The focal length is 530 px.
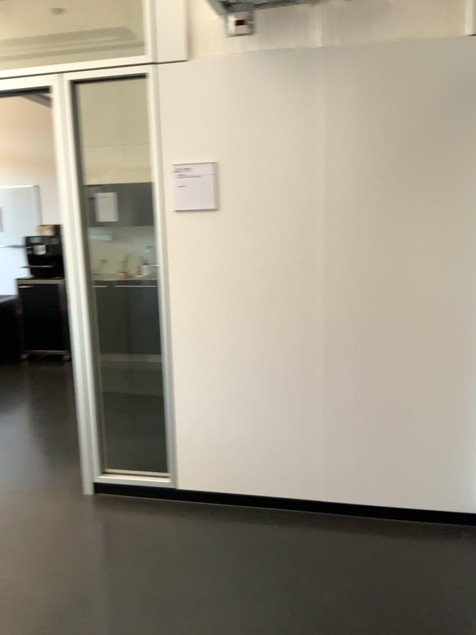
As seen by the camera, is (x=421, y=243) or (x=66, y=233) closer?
(x=421, y=243)

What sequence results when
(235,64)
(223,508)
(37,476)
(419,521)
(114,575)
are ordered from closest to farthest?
(114,575) → (235,64) → (419,521) → (223,508) → (37,476)

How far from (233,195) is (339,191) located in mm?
482

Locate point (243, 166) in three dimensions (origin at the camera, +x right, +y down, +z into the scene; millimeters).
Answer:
(18, -678, 2416)

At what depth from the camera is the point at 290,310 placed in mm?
2492

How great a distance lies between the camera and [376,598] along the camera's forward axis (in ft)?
6.68

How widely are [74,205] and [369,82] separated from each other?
146cm

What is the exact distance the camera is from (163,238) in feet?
8.30

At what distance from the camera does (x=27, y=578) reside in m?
2.20

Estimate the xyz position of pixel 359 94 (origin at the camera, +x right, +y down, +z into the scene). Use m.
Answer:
(0.51, -0.94, 2.27)

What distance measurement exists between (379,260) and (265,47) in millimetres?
1056

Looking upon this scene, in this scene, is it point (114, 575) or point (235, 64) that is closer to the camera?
point (114, 575)

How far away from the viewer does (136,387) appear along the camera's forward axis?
4.73 metres

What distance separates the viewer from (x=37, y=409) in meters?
4.29

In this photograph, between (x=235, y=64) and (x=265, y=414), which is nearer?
(x=235, y=64)

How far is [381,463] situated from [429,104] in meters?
1.61

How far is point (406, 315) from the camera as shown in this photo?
2383mm

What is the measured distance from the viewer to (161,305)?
2.62 meters

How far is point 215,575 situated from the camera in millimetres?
2182

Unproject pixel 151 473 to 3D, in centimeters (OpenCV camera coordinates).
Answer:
(-47, 84, 283)

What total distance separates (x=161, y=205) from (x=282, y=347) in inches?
34.6

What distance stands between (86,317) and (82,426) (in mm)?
572

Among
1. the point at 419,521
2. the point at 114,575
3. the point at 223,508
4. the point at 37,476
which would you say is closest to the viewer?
the point at 114,575
